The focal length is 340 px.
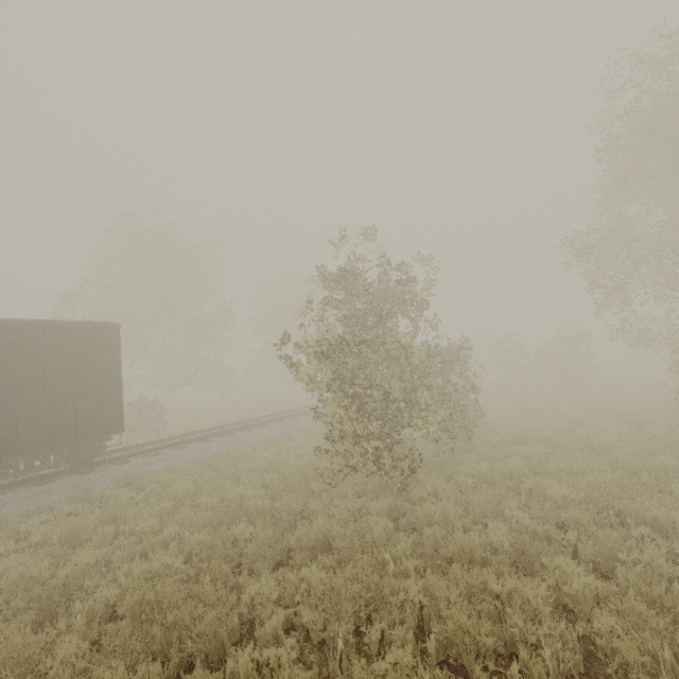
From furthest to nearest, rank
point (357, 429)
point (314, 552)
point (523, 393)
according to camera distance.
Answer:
point (523, 393), point (357, 429), point (314, 552)

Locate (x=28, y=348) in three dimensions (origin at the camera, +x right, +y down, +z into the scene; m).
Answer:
(-8.91, 0.26, 9.72)

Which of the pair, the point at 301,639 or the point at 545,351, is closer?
the point at 301,639

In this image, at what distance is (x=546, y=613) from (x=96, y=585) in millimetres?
6615

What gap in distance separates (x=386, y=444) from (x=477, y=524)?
2986 mm

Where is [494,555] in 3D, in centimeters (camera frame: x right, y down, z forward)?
(269, 374, 588)

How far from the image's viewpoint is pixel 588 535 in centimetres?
576

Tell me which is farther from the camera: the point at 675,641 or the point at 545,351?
the point at 545,351

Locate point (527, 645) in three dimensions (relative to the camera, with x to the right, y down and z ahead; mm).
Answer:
(2141, 3479, 3859)

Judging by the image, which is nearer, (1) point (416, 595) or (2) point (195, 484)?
(1) point (416, 595)

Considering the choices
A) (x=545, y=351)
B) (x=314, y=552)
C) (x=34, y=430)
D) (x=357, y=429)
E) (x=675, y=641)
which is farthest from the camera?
(x=545, y=351)

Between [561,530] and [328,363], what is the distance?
550cm

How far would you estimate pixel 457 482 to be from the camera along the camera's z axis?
9.13 meters

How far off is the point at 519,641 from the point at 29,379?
12546 millimetres

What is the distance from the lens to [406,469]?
7863mm

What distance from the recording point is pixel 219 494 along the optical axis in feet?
28.6

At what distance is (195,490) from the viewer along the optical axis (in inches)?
354

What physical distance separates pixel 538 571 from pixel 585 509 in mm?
2767

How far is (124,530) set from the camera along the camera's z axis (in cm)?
732

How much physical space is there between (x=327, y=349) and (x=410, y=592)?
4952mm

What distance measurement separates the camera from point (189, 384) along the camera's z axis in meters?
31.4
